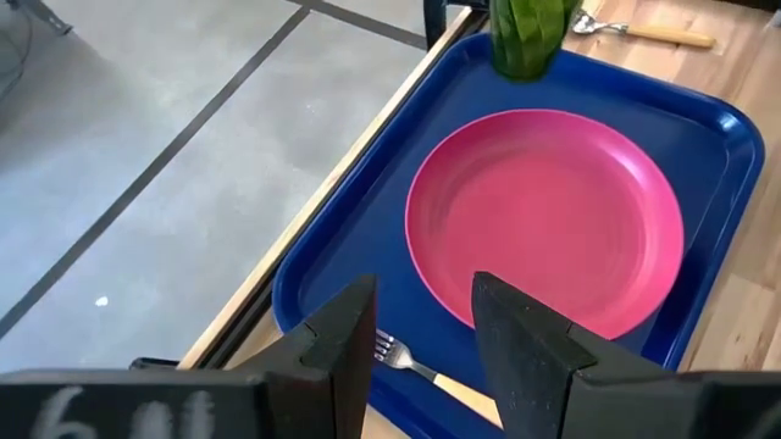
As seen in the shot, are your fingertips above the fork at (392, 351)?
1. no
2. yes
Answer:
2. yes
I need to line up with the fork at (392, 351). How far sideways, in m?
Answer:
0.012 meters left.
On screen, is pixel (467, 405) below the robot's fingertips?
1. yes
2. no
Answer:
1. yes
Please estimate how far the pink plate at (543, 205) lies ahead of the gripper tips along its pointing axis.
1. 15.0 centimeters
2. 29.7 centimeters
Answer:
2. 29.7 centimeters
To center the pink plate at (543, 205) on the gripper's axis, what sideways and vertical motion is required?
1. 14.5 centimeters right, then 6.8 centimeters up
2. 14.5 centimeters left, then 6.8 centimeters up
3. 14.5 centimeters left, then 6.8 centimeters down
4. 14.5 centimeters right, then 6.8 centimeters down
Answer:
4. 14.5 centimeters right, then 6.8 centimeters down
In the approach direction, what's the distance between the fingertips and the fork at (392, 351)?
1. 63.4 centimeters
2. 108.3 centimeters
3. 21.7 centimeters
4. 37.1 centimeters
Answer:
3. 21.7 centimeters
